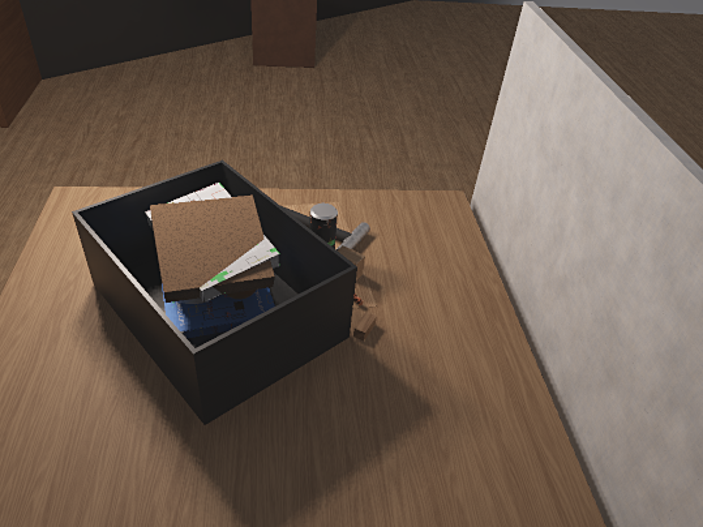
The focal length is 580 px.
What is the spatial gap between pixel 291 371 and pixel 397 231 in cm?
46.2

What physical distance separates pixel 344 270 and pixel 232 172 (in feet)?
1.144

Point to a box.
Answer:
(208, 245)

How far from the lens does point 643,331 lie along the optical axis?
2.590 ft

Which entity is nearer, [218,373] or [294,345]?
[218,373]

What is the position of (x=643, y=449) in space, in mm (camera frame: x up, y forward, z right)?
(-253, 786, 397)

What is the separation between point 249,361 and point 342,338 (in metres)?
0.210

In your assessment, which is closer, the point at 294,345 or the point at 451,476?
the point at 451,476

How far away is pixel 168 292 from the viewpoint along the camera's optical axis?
2.965ft

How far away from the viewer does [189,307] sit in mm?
1045

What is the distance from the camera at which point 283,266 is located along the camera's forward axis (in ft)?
3.679

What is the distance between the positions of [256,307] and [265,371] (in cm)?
16.9

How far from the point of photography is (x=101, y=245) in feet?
3.048

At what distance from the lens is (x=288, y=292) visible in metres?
1.122

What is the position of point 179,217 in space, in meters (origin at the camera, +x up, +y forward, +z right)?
(0.078, 0.983, -0.292)

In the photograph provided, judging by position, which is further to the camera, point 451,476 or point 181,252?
point 181,252

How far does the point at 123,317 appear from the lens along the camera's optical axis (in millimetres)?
1019

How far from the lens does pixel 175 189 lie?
1105 mm
